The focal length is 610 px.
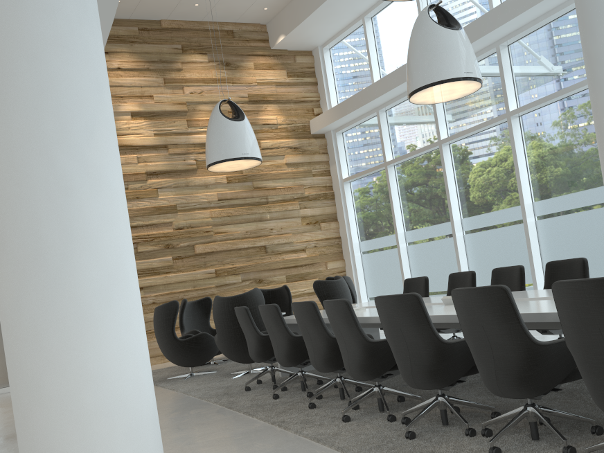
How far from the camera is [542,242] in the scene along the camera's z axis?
910 centimetres

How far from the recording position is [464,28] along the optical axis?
9.46 meters

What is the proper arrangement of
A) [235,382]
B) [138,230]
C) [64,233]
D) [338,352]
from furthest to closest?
[138,230], [235,382], [338,352], [64,233]

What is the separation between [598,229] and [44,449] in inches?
300

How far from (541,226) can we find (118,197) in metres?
7.50

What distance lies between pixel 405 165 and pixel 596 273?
14.6 feet

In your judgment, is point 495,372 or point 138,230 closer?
point 495,372

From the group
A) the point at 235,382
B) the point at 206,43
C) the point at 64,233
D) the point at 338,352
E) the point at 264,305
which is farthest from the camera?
the point at 206,43

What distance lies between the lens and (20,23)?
9.52ft

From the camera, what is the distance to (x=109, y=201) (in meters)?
3.01

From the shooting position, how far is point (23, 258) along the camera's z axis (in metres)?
2.80

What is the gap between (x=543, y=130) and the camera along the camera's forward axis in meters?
8.95

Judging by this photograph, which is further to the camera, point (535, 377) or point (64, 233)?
point (535, 377)

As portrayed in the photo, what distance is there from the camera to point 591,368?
2798mm

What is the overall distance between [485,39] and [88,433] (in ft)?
27.4

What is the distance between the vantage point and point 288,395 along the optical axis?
6.21 meters

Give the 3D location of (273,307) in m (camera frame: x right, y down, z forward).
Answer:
(-0.28, 0.80, 6.02)

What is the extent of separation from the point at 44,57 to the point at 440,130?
339 inches

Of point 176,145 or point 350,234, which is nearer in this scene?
point 176,145

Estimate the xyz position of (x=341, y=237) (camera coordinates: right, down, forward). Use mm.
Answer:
(861, 255, 13493)

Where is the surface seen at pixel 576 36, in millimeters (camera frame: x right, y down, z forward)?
(3694, -2551, 8346)

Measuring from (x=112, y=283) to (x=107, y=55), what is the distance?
33.5ft

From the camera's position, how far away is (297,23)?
12.5m
